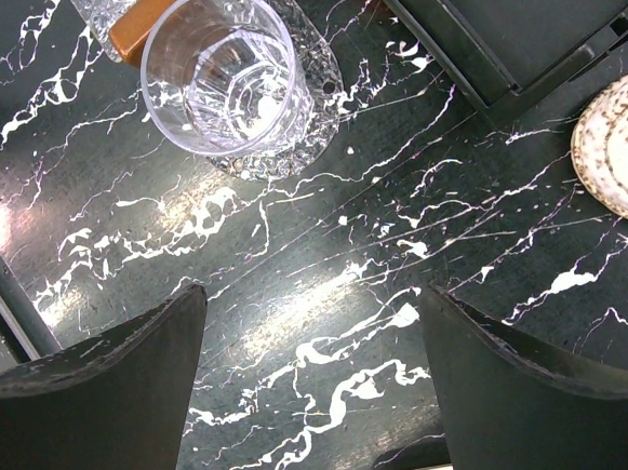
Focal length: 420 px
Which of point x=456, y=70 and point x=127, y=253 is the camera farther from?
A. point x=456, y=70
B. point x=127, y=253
B
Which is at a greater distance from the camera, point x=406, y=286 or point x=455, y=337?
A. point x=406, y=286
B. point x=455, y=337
A
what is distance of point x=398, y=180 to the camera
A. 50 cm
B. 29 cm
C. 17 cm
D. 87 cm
B
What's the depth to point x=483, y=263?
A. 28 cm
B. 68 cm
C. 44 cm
A
